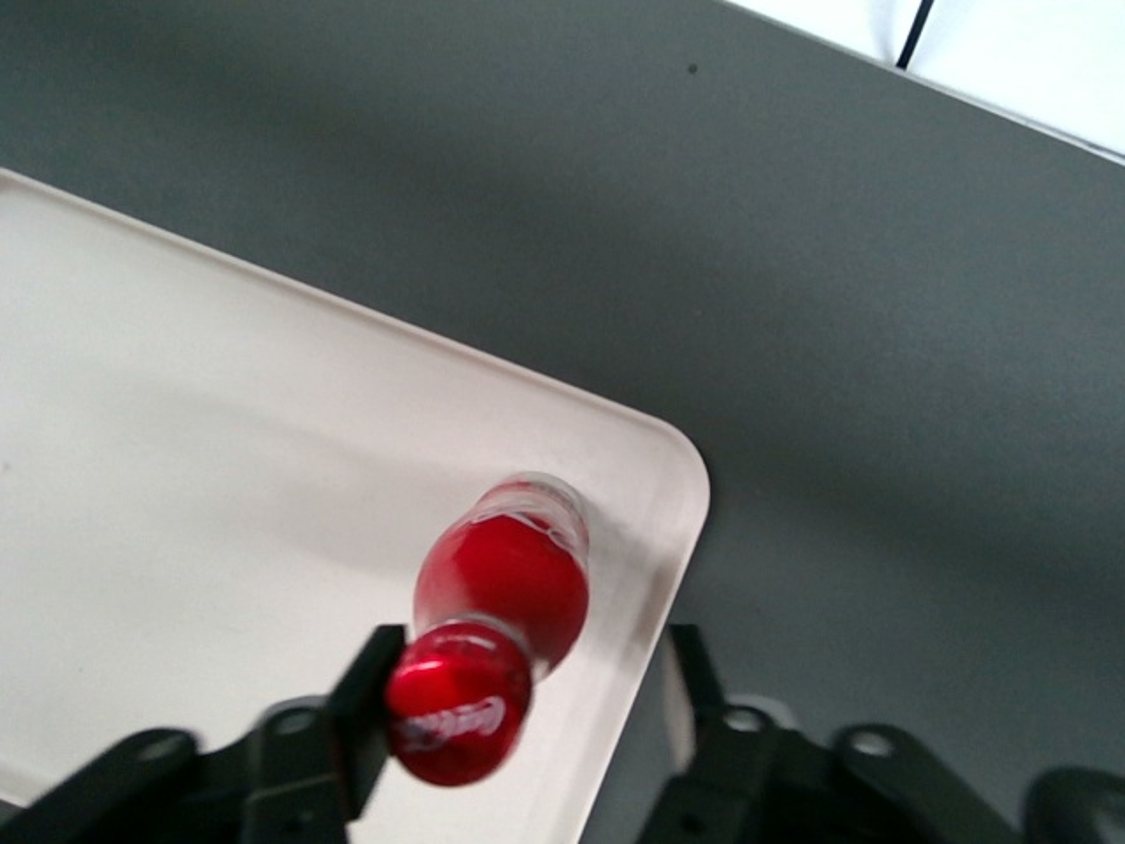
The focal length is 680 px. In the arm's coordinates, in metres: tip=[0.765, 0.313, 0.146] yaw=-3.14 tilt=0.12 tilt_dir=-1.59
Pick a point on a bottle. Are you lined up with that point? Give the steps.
Bottle: at (505, 586)
Where the gripper would land: (527, 655)
Error right in the image ≈ -0.006 m
Error up in the image ≈ 0.013 m
Image right, in the arm's axes = (cos(yaw), sin(yaw)) = (cos(-3.14), sin(-3.14)) = (-1.000, -0.002)
Image up, in the arm's axes = (-sin(yaw), cos(yaw)) = (0.002, -1.000)
Move = error right × image right + error up × image up = -0.006 × (-1.000, -0.002) + 0.013 × (0.002, -1.000) = (0.006, -0.013) m
Goal = tip + move = (0.765, 0.313) + (0.006, -0.013) = (0.771, 0.300) m
Length of the move = √(0.006² + (-0.013)²) = 0.014 m
Lined up (within 0.02 m)? 0.014 < 0.02, so yes
